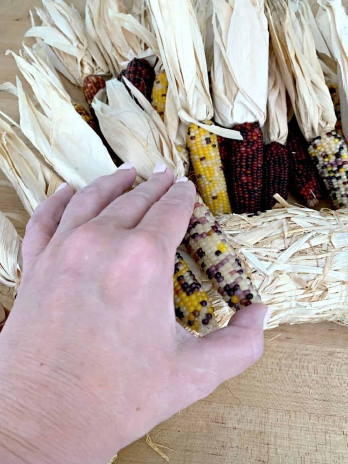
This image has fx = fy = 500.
Of the two, the multicolored corn cob near (218,258) and the dark red corn cob near (245,169), the farther is the dark red corn cob.
A gripper closing on the dried corn husk near (136,131) needs an opening of about 43 millimetres.
From the image, the width of the dark red corn cob near (245,169) is estimated at 29 millimetres.
